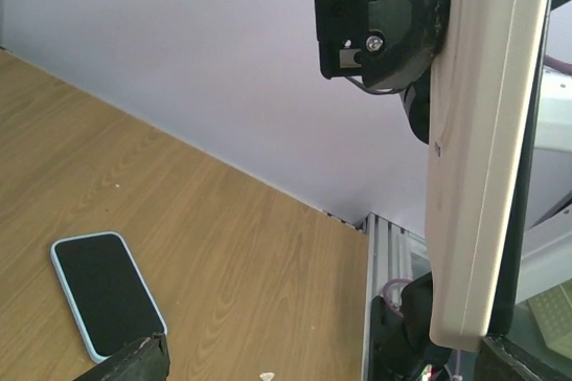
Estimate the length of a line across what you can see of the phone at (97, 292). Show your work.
Actual size ≈ 7.6 cm
Edges: (69, 305), (140, 274)
Size in pixels = √((140 − 69)² + (305 − 274)²) = 77 px
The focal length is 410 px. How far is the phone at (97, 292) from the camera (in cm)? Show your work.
Distance from the camera = focal length × actual size / size in pixels = 410 × 7.6 / 77 = 40.5 cm
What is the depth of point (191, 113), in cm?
71.3
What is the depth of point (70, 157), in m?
0.55
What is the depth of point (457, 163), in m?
0.10
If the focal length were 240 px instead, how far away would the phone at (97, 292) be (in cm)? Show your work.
Distance from the camera = focal length × actual size / size in pixels = 240 × 7.6 / 77 = 23.7 cm
